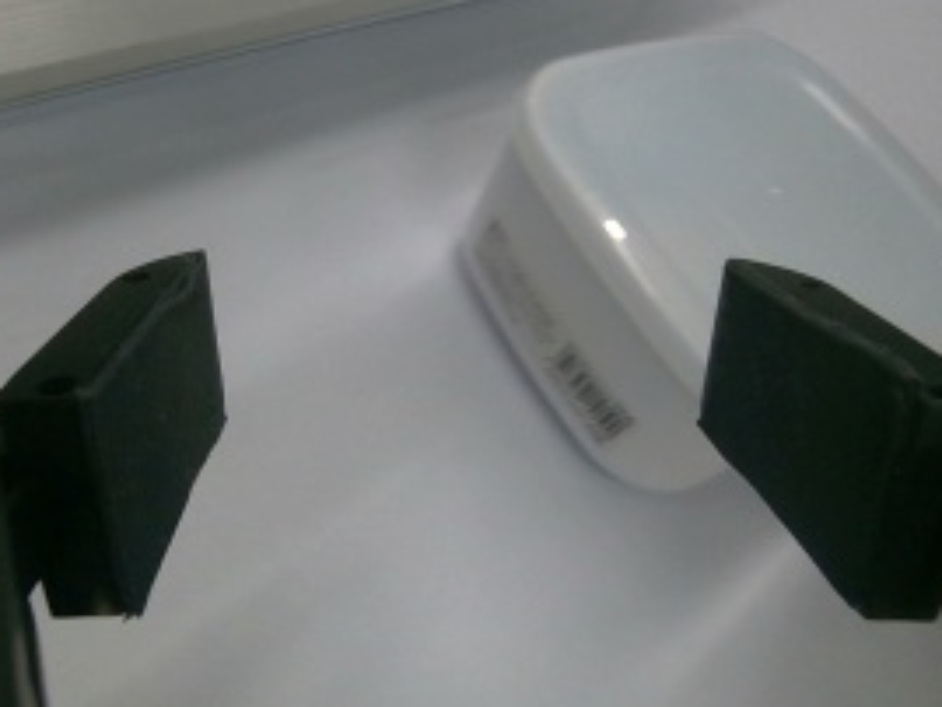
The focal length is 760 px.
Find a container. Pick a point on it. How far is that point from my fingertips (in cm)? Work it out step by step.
Where the fingertips would meet: at (446, 292), depth ≈ 10.8 cm
Container: at (740, 204), depth ≈ 19.6 cm
Forward = object depth - fingertip depth = 19.6 - 10.8 = 8.8 cm
Right of the fingertips ≈ 8.0 cm
Down from the fingertips ≈ -2.7 cm
Distance = √(forward² + right² + down²) = √(8.8² + 8.0² + (-2.7)²) = 12.2 cm
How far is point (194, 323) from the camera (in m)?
0.097
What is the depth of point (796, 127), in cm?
22.0
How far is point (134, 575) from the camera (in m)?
0.080
